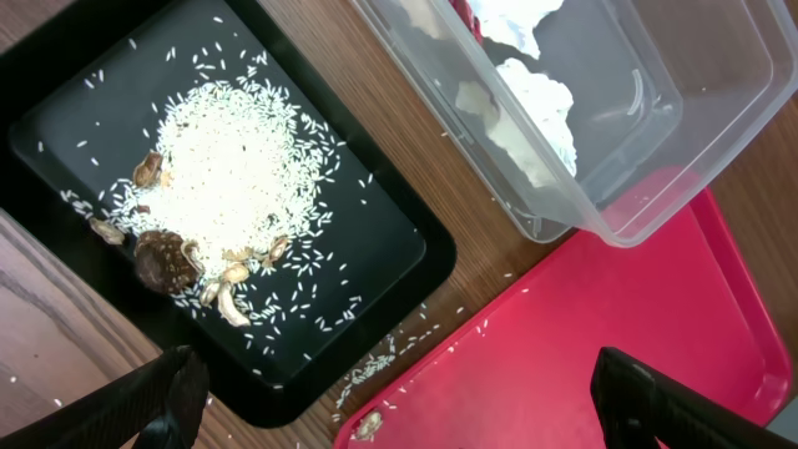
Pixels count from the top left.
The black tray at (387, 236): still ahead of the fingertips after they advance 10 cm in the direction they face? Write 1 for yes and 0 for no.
1

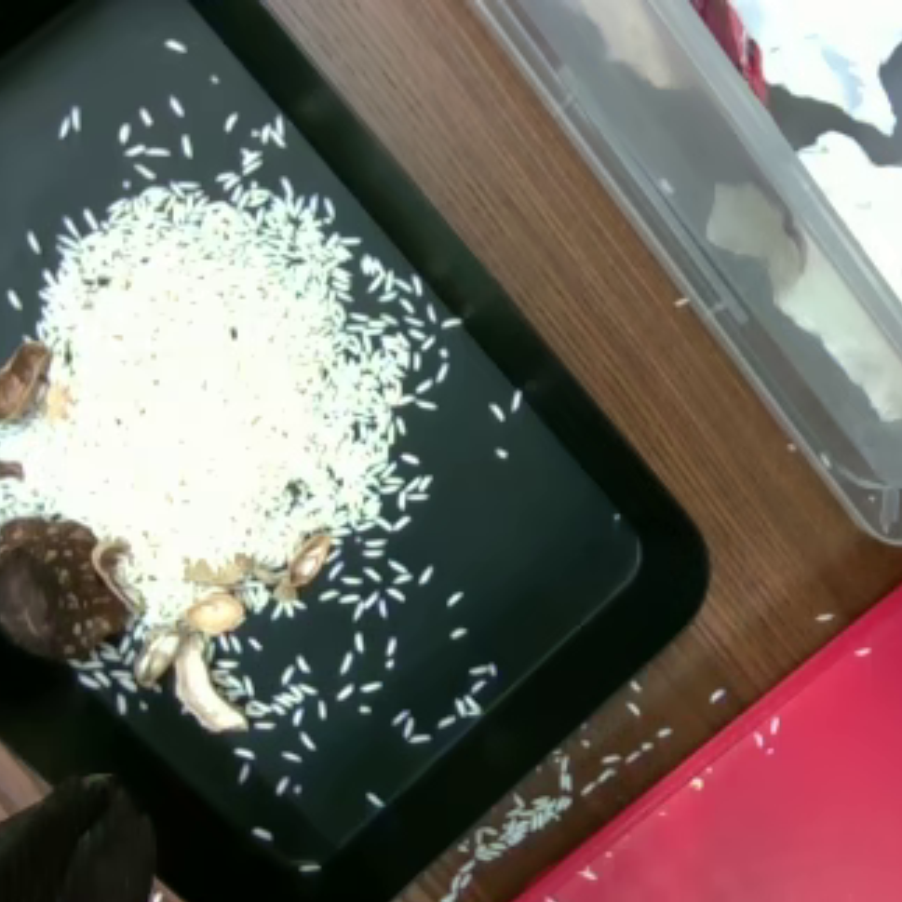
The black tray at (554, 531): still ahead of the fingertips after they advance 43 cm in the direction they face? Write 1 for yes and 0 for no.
0

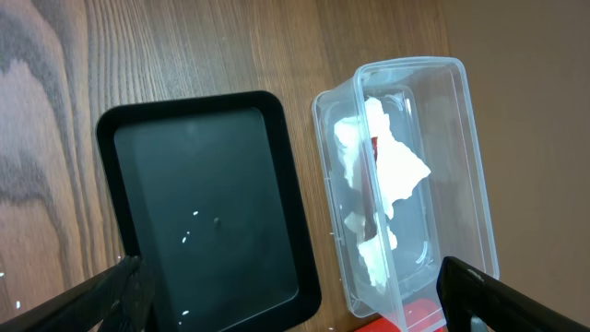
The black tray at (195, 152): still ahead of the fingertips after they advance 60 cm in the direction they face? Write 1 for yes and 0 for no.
0

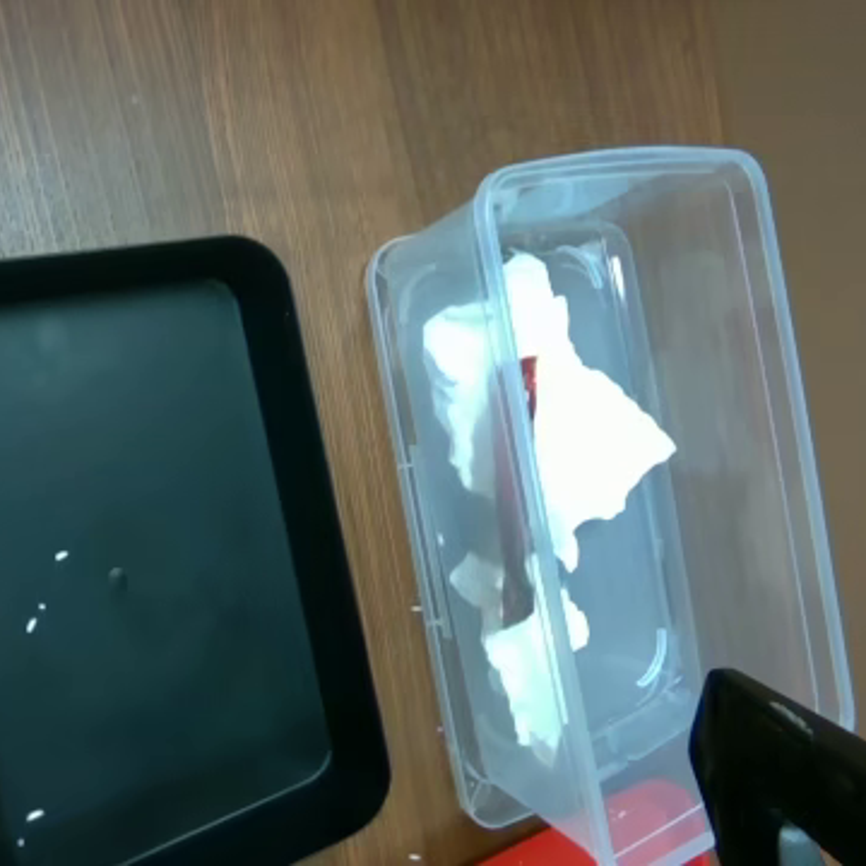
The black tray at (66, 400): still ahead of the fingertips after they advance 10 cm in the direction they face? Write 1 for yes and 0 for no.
1

